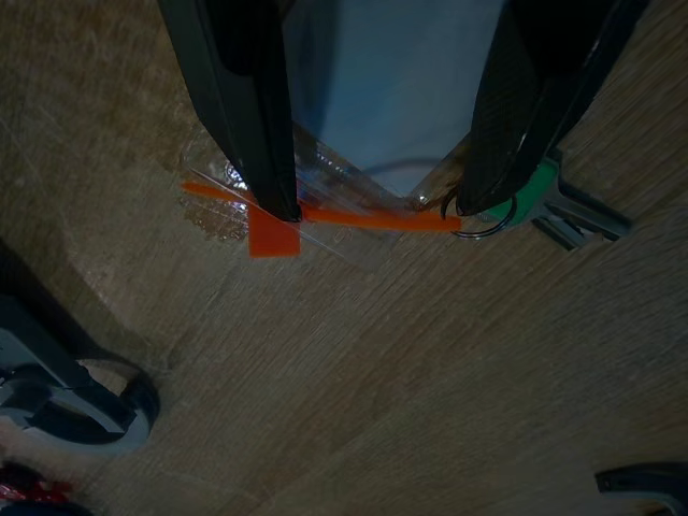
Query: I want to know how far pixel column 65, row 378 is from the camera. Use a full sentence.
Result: The estimated depth of pixel column 65, row 378 from the camera is 17.0cm.
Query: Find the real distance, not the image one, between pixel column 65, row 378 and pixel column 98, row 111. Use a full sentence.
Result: In the real scene, pixel column 65, row 378 and pixel column 98, row 111 are separated by 11.2cm, point to point.
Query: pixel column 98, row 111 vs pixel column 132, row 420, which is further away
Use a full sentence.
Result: Checking pixel column 98, row 111 against pixel column 132, row 420, the farther from the camera turns out to be pixel column 132, row 420.
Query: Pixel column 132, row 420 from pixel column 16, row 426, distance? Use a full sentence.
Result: Going straight from pixel column 132, row 420 to pixel column 16, row 426 covers 9.1cm.
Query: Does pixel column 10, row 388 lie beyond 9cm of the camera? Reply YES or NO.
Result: YES
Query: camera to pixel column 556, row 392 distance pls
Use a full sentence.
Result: Measured from the camera, pixel column 556, row 392 is 18.9cm away.
